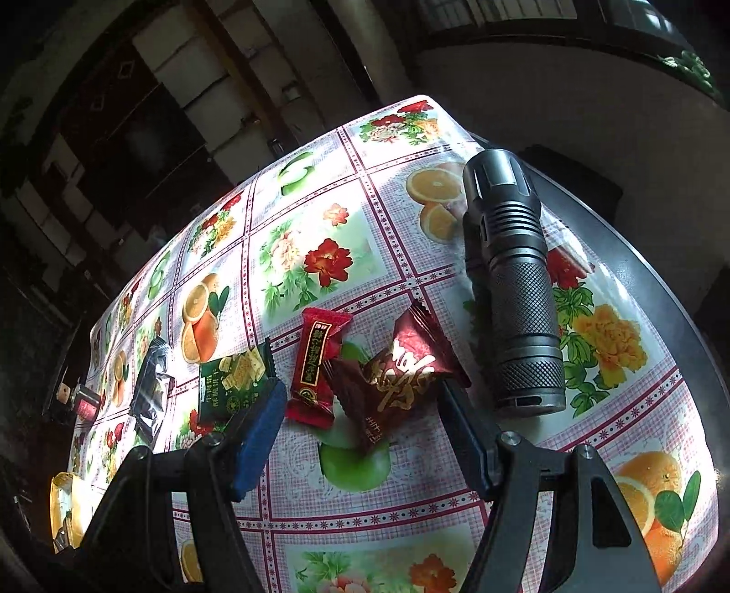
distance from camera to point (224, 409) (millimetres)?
177
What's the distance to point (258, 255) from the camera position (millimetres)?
229
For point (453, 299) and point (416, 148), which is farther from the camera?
point (416, 148)
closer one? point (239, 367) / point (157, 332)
point (239, 367)
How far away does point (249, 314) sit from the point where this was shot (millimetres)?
207
